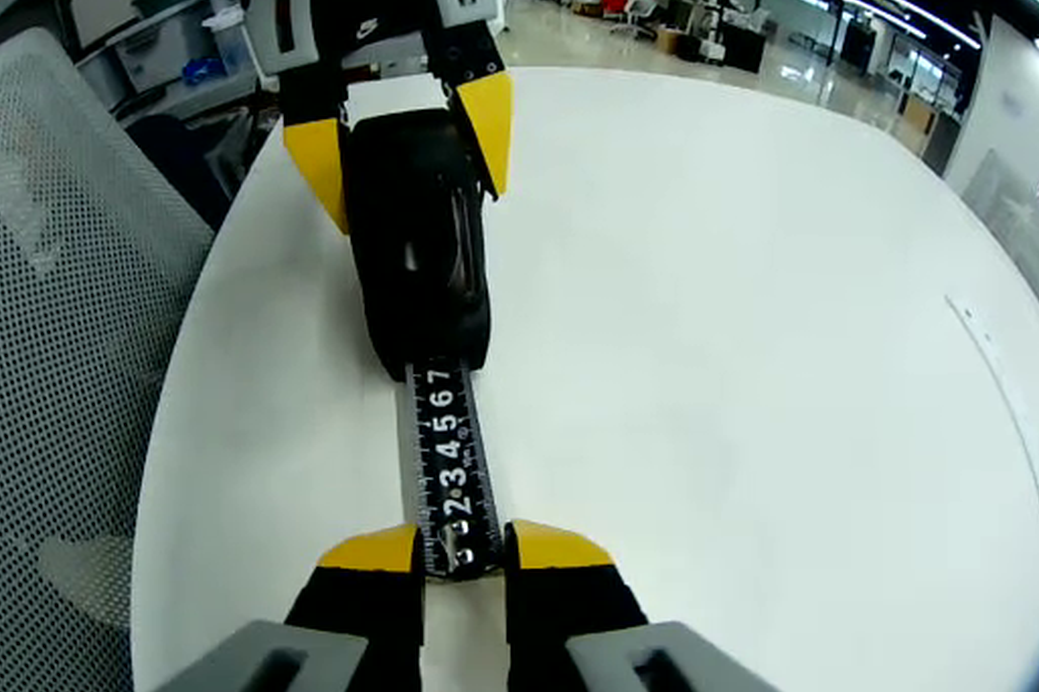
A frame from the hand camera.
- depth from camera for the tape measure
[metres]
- About 0.111 meters.
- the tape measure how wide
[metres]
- About 0.020 meters.
